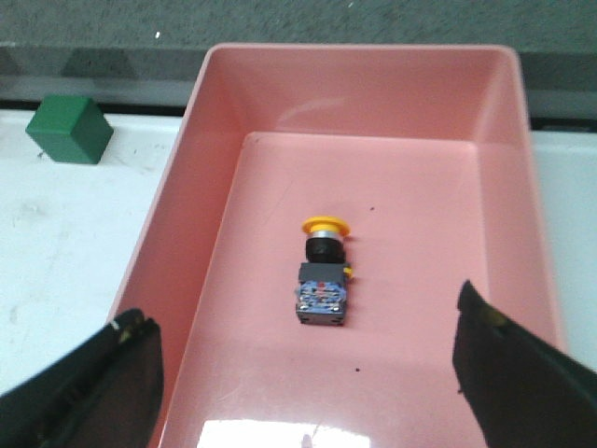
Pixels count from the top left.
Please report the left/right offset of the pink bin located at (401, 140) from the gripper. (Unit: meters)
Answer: 0.093 meters to the right
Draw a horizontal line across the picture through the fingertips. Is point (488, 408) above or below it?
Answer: below
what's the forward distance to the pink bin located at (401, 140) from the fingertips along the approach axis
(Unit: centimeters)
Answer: around 32.8 centimeters
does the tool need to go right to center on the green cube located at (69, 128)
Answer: no
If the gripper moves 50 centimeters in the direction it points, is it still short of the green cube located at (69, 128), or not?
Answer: no
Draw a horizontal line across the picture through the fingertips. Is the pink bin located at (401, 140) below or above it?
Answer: above
